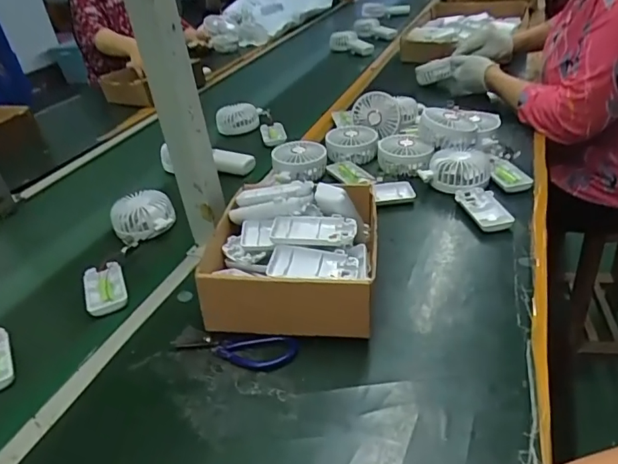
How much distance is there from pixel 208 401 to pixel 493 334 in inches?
11.20

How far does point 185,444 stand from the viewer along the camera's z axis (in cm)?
41.5

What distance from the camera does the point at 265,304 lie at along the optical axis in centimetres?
47.8

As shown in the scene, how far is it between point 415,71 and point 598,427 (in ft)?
3.173

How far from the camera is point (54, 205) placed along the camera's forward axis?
80.5 cm

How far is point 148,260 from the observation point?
0.676 metres

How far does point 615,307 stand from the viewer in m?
1.441

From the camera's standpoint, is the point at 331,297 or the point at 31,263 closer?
the point at 331,297

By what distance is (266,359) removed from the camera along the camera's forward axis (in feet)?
1.584

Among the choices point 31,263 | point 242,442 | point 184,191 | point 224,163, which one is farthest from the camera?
point 224,163

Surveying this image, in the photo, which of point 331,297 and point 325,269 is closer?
point 331,297

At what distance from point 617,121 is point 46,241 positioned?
96.5cm

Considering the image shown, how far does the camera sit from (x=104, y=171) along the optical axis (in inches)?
31.72

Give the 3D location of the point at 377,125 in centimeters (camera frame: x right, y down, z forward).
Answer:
(11.9, -18.4, 85.6)

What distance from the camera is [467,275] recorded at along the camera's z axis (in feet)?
1.867

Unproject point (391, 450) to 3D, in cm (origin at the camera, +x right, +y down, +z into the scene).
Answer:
(6.6, 17.6, 39.8)

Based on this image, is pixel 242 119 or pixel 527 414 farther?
pixel 242 119

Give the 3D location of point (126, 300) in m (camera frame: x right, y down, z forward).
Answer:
(-0.214, 0.080, 0.581)

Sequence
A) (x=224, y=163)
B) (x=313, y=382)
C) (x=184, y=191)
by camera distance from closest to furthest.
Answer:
(x=313, y=382), (x=184, y=191), (x=224, y=163)

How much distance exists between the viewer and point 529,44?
114.2 centimetres

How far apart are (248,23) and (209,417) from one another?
148.8 centimetres

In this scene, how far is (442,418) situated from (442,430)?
1.1 cm

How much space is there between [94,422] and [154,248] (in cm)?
30.5
